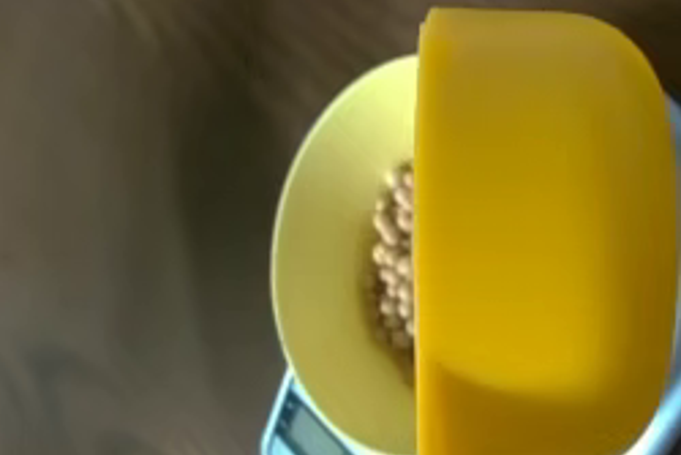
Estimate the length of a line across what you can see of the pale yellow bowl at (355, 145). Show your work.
Physical size ≈ 10.6 cm
Opposite edges: (344, 91), (344, 431)
Apparent size = 431 - 91 = 340 px
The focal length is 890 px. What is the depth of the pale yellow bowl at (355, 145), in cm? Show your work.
Distance from the camera = focal length × physical size / apparent size = 890 × 10.6 / 340 = 27.7 cm
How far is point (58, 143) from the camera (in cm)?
55.5
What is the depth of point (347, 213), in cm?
30.3
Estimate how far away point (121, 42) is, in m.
0.512
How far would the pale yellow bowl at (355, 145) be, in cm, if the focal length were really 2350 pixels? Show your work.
Distance from the camera = focal length × physical size / apparent size = 2350 × 10.6 / 340 = 73.3 cm
